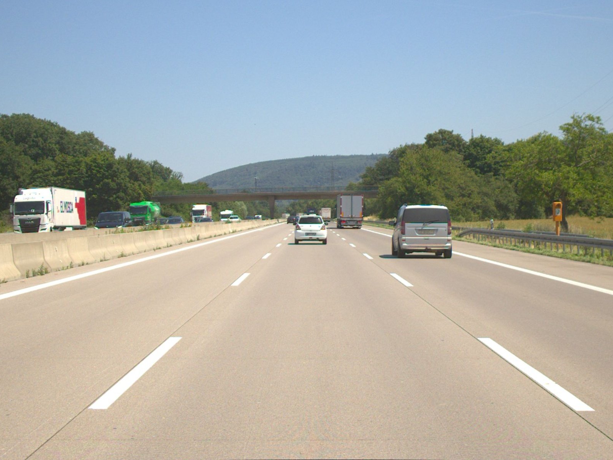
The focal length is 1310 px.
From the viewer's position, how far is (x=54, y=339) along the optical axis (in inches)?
628

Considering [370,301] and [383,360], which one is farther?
[370,301]

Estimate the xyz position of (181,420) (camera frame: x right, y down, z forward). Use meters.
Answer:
(-0.92, 1.39, 9.67)

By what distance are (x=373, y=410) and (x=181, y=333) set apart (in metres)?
6.58

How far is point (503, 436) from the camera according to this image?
29.5 ft

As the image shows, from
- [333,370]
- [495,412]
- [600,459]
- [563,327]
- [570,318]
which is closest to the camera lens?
[600,459]

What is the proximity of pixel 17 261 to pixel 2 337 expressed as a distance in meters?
14.2

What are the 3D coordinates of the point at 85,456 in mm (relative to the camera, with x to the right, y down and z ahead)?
(-1382, 1405, 8221)

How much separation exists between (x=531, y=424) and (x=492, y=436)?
0.64m

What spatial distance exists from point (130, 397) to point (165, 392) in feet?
1.33

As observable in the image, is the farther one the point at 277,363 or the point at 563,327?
the point at 563,327

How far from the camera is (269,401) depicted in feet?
34.7

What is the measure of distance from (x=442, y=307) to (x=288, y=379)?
9617mm

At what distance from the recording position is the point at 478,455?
27.1ft

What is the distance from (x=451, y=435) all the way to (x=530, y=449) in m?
0.79

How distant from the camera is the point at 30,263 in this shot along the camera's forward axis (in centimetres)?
3124

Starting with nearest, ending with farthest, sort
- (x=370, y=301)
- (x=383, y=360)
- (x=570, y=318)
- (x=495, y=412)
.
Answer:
(x=495, y=412) < (x=383, y=360) < (x=570, y=318) < (x=370, y=301)

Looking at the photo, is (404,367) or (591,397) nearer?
(591,397)

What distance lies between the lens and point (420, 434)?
29.9ft

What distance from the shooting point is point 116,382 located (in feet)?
38.7

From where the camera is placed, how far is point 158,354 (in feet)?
46.1

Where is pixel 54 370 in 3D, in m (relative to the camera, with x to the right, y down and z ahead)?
(-2.42, 1.34, 12.66)

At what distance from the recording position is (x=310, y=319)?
18869 mm
